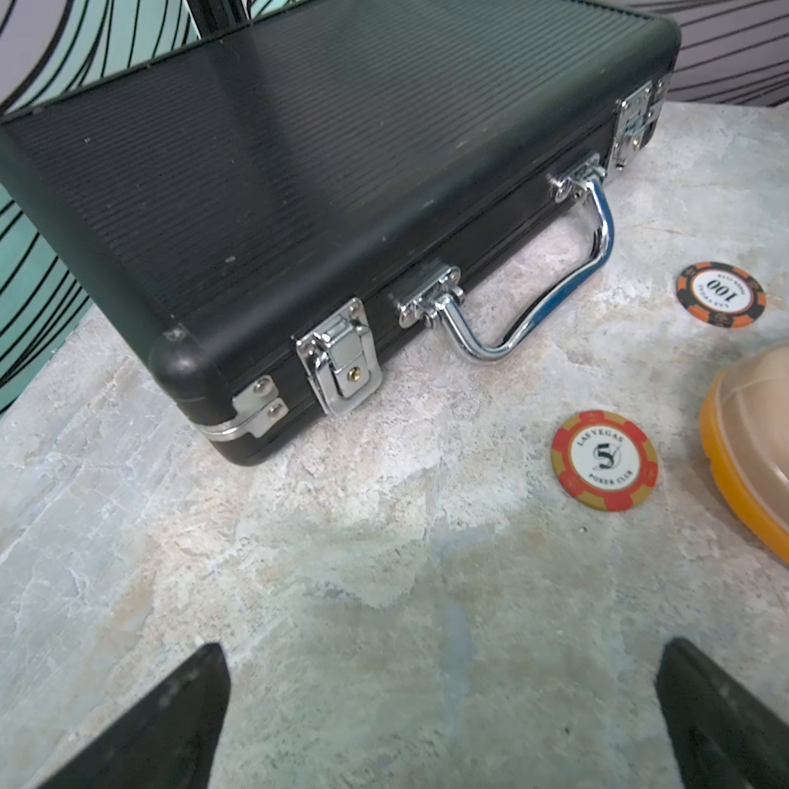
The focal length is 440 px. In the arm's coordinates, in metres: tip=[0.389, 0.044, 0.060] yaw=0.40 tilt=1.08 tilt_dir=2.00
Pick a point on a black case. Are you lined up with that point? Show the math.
Black case: pixel (298, 172)
Going straight down, the gripper lands at: (454, 679)
Error right in the image ≈ -0.058 m
Error up in the image ≈ 0.163 m
Image right, in the arm's axes = (cos(yaw), sin(yaw)) = (cos(0.40), sin(0.40)) = (0.921, 0.389)
Image up, in the arm's axes = (-sin(yaw), cos(yaw)) = (-0.389, 0.921)
Move = error right * image right + error up * image up = -0.058 * (0.921, 0.389) + 0.163 * (-0.389, 0.921) = (-0.117, 0.128) m
Goal = tip + move = (0.389, 0.044) + (-0.117, 0.128) = (0.272, 0.172) m
Length of the move = sqrt((-0.117)^2 + 0.128^2) = 0.173 m
Lined up (within 0.02 m)? 0.173 >= 0.02, so no
